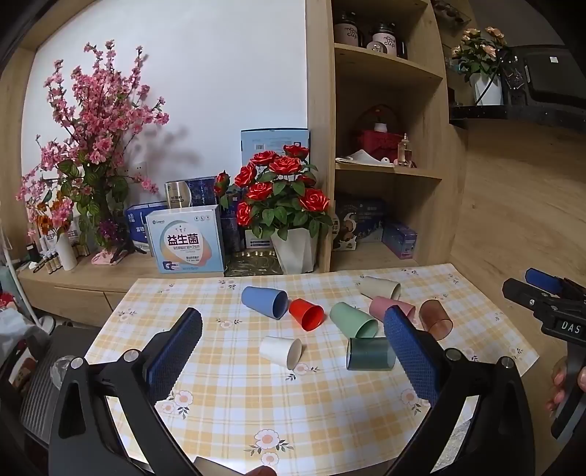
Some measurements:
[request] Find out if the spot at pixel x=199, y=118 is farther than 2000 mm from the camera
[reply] No.
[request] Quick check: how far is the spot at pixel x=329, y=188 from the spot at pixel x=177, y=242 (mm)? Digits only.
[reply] 554
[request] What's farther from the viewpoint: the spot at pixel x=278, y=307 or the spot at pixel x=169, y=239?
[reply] spot at pixel x=169, y=239
